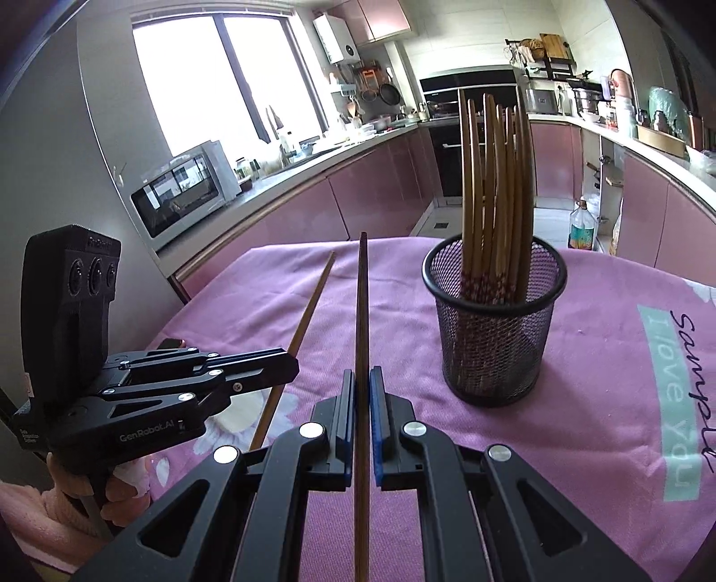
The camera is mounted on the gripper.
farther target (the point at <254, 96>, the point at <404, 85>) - The point at <404, 85>.
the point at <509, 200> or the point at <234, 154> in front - The point at <509, 200>.
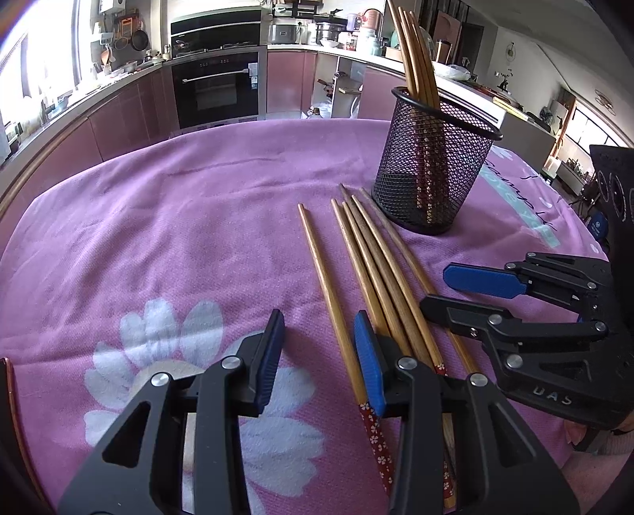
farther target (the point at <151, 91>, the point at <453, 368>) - The point at <151, 91>.
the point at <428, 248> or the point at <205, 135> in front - The point at <428, 248>.
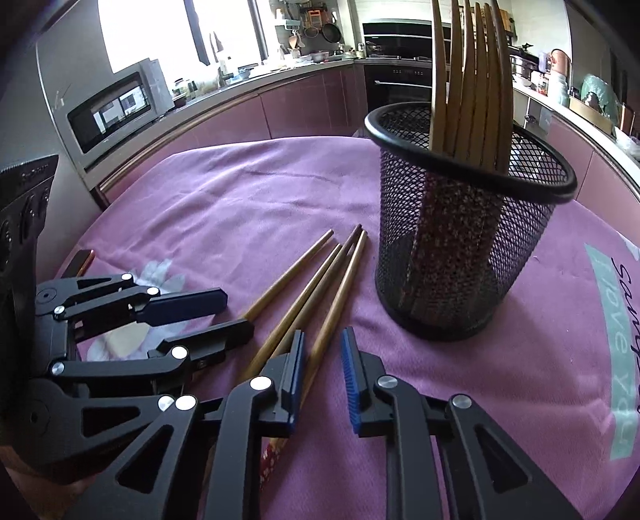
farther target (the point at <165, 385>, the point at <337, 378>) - The point at <337, 378>.
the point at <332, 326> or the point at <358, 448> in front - The point at <358, 448>.
